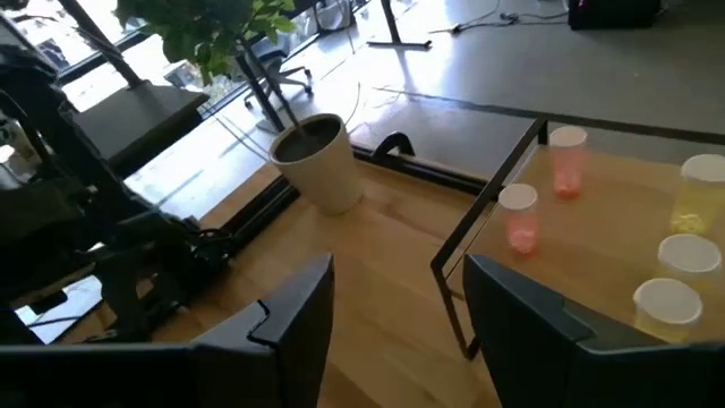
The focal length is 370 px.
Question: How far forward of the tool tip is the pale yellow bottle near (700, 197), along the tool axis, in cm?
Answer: 14 centimeters.

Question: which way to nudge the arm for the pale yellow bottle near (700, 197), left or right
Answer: Right.

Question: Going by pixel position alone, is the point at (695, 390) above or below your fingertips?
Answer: Below.

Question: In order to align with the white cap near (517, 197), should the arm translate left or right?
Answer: Right.

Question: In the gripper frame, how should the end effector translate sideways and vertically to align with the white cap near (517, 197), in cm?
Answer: Right 10 centimeters, down 4 centimeters.

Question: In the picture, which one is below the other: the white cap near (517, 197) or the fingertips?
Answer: The fingertips.

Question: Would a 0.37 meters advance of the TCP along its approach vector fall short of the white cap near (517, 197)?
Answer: No.

